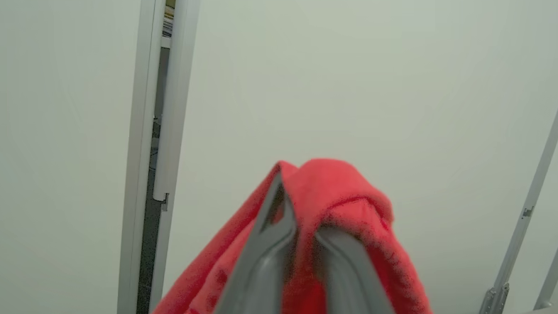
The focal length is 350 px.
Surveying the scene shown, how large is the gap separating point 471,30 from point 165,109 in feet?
2.044

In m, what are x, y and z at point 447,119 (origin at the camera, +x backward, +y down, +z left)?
(-0.752, -0.084, -0.378)

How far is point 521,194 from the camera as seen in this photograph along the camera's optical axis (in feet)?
3.115

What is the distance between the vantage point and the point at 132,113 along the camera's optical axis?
0.536m

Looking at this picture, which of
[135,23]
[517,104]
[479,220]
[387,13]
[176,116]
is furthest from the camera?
[479,220]

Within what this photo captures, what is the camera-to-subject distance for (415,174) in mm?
771

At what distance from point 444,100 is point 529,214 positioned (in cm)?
54.9

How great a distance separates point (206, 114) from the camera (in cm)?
57.0

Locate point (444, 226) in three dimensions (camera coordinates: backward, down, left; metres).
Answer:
(-0.869, 0.184, -0.430)

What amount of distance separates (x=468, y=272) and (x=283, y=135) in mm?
766

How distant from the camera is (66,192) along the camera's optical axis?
533 millimetres

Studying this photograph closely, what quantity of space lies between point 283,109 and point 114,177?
0.292 m

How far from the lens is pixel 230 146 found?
23.62 inches

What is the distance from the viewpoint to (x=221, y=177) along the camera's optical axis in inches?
24.12

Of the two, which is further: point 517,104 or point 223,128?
point 517,104

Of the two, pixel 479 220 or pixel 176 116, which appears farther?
pixel 479 220

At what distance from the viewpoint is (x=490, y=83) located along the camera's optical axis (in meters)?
0.762

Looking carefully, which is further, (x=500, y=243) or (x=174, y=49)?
(x=500, y=243)

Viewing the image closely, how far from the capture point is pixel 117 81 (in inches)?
20.27

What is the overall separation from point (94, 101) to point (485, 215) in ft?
3.174

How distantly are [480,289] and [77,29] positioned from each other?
1.223 meters

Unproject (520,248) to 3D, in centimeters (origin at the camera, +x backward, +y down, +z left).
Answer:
(-102.3, 29.3, -76.6)

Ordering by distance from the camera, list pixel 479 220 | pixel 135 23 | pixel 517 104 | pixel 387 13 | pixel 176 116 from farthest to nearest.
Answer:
pixel 479 220 > pixel 517 104 > pixel 387 13 > pixel 176 116 > pixel 135 23
